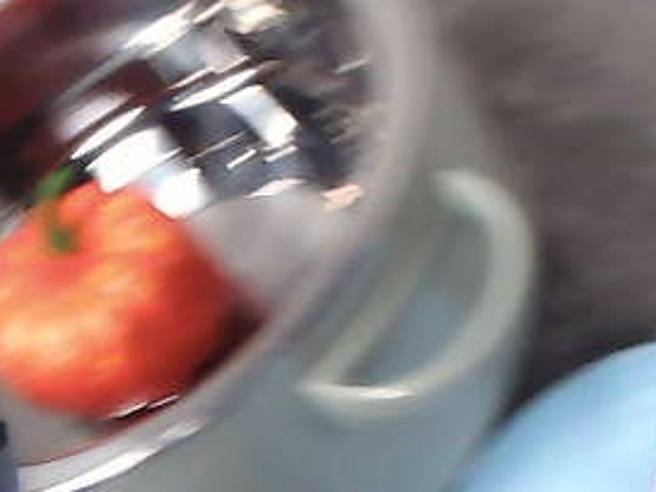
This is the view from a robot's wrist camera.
pixel (440, 121) or pixel (611, 375) in front = Pixel (440, 121).
lens-to-pixel (584, 418) distance = 35.0 cm.
camera range to pixel (640, 406) = 34.8 cm.
distance from camera to the speckled orange-red pumpkin at pixel (100, 297) = 33.5 cm.
pixel (370, 6) range from camera = 31.9 cm.
pixel (138, 324) observed depth = 33.4 cm.
viewer distance to pixel (300, 227) = 43.3 cm.
